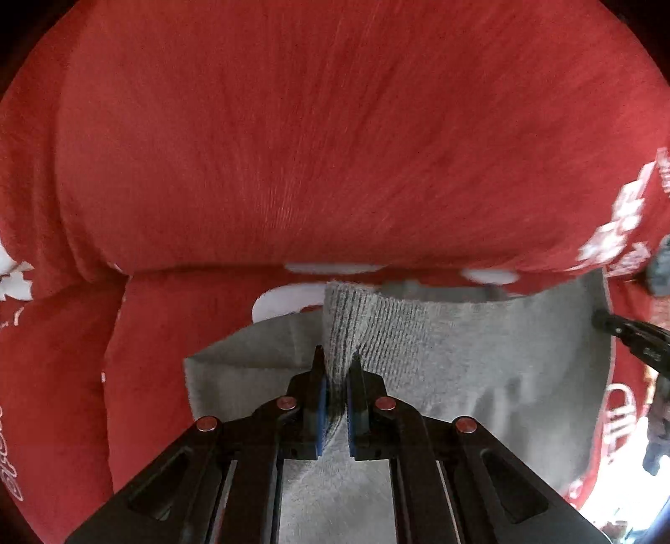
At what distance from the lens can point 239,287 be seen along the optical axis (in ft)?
0.74

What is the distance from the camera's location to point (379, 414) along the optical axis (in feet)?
0.24

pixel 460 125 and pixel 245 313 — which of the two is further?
pixel 245 313

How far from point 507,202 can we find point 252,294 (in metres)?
0.22

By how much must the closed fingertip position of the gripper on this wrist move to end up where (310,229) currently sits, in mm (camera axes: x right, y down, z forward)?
(-19, -74, 50)

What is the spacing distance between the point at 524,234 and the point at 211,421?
0.24 m

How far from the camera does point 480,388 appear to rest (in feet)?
0.55

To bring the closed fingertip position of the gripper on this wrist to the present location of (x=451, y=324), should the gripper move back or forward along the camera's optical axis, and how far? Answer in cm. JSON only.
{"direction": "forward", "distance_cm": 4.1}

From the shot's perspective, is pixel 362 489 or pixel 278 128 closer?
pixel 278 128

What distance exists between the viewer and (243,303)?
21.9 centimetres

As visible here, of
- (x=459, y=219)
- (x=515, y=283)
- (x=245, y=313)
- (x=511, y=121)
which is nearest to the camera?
(x=511, y=121)

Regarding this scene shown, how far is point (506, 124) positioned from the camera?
0.296 ft

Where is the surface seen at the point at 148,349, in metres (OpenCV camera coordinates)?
(-0.174, 0.061, 0.187)

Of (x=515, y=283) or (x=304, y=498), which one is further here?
(x=515, y=283)

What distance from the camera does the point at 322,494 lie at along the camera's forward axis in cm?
12.9

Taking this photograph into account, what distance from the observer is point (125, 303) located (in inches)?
8.25

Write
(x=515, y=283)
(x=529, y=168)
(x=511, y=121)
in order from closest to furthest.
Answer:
(x=511, y=121)
(x=529, y=168)
(x=515, y=283)

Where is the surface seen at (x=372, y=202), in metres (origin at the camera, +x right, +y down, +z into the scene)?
(0.022, -0.050, 0.152)

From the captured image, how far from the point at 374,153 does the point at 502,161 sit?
0.240 ft

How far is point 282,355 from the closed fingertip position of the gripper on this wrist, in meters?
0.07

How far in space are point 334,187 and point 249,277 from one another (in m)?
0.13

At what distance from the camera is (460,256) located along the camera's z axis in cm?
21.0

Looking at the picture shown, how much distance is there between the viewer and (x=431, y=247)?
19.9cm

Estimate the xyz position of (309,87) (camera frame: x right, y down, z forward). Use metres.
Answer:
(-0.011, -0.079, 0.081)

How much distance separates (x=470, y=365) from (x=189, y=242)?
235 millimetres

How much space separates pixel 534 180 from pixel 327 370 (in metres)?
0.16

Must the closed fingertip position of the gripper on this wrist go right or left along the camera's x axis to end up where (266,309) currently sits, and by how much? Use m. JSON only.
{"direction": "left", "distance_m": 0.061}
